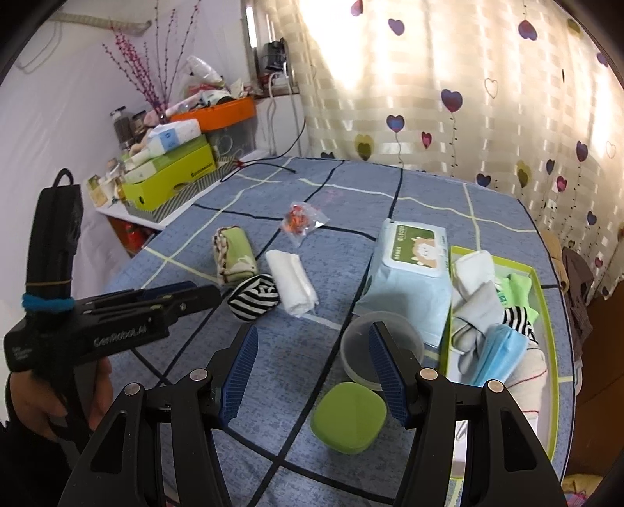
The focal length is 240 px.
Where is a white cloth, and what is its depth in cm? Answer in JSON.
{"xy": [297, 295], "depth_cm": 26.8}
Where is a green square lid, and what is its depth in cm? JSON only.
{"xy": [347, 419], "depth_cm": 14.1}
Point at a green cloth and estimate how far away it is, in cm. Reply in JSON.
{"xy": [514, 289], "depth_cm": 24.2}
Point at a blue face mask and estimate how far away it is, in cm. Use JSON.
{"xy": [503, 351], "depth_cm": 13.8}
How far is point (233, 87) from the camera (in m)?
0.625
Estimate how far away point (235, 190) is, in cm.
53.5
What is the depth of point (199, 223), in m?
0.452
